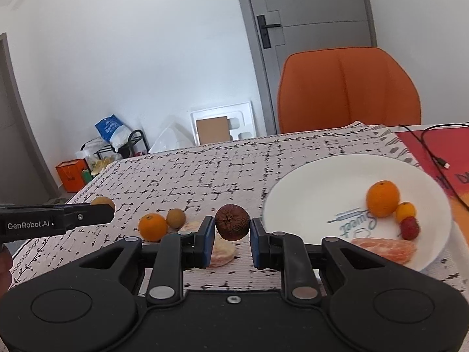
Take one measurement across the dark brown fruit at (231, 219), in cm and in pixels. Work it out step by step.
Real size ≈ 2.0 cm
Opposite edges: (230, 240), (233, 204)
Apparent size = √((233 - 230)² + (240 - 204)²) = 36 px
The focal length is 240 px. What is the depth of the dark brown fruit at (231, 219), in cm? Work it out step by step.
Depth = focal length · real size / apparent size = 240 · 2.0 / 36 = 13.3 cm
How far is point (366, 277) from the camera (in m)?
0.06
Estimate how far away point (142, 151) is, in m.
2.01
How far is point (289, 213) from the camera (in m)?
0.27
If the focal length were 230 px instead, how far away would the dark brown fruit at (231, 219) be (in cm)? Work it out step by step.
Depth = focal length · real size / apparent size = 230 · 2.0 / 36 = 12.8 cm
